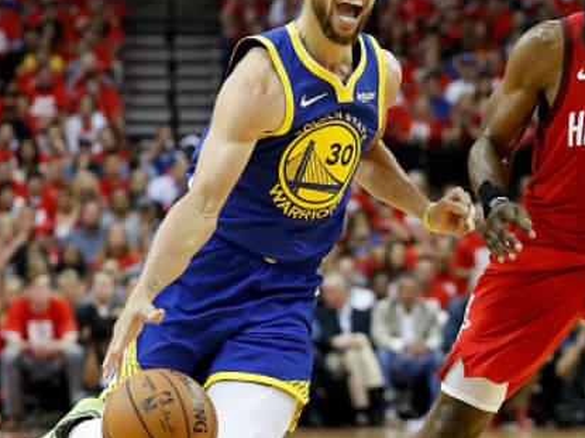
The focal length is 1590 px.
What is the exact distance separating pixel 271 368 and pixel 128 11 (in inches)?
596

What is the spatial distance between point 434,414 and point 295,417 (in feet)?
2.11

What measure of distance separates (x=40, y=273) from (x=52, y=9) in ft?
19.3

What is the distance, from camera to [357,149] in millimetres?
5169

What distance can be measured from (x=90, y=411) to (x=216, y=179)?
954 millimetres

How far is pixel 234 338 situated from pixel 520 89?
129cm

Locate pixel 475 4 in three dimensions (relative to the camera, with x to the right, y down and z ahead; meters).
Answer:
(2.11, -2.46, 18.23)

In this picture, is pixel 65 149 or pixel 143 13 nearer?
pixel 65 149

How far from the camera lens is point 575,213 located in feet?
17.7

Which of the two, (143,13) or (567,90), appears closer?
(567,90)

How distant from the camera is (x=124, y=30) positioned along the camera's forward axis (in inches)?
750

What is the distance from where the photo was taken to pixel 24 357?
40.8ft

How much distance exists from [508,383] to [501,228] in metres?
0.68

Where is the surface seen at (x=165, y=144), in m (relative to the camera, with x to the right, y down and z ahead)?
(-1.22, -0.72, 15.43)

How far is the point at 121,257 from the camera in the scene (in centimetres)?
1326

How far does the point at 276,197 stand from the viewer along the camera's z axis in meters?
5.04

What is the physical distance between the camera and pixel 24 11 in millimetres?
18042

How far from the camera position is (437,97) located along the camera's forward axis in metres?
16.4

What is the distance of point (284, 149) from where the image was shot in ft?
16.4

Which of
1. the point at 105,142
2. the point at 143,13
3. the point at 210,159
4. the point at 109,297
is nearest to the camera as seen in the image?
the point at 210,159

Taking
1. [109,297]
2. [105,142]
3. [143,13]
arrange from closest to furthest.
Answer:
[109,297] < [105,142] < [143,13]

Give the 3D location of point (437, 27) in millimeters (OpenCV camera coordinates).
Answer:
(1630, -2154, 17829)

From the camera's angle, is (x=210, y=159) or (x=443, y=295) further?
(x=443, y=295)
